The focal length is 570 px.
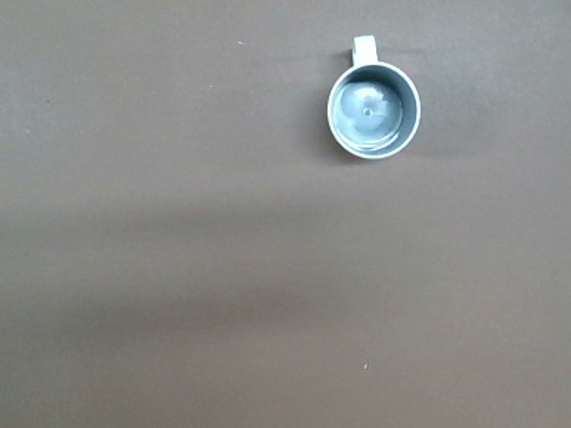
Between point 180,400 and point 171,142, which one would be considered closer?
point 171,142

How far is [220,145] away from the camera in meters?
0.62

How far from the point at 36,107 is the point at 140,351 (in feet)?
0.94

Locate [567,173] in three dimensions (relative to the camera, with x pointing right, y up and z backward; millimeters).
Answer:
(304, 44, -588)

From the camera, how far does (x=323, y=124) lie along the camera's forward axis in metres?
0.60

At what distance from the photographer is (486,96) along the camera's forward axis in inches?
23.02

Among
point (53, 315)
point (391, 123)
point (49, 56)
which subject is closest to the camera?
point (391, 123)

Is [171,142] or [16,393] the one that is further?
[16,393]

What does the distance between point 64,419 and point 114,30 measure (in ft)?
1.46

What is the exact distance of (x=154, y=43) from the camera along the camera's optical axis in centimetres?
60.8

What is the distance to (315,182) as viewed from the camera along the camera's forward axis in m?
0.62

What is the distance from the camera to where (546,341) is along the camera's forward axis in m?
0.62

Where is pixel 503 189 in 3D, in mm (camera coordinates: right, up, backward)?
(236, 27, -598)

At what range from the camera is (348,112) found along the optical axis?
0.59 metres

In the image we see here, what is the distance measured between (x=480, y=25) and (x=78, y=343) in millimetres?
560

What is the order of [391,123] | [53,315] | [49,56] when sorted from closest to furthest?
[391,123] < [49,56] < [53,315]

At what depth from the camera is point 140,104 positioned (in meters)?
0.62

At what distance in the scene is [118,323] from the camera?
2.174 feet

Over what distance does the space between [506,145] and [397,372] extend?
0.28 meters

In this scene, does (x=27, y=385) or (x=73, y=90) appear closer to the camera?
(x=73, y=90)

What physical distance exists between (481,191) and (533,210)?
0.201ft

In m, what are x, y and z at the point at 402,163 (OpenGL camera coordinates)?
(0.125, 0.054, -0.604)

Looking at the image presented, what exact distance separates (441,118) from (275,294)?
0.864ft
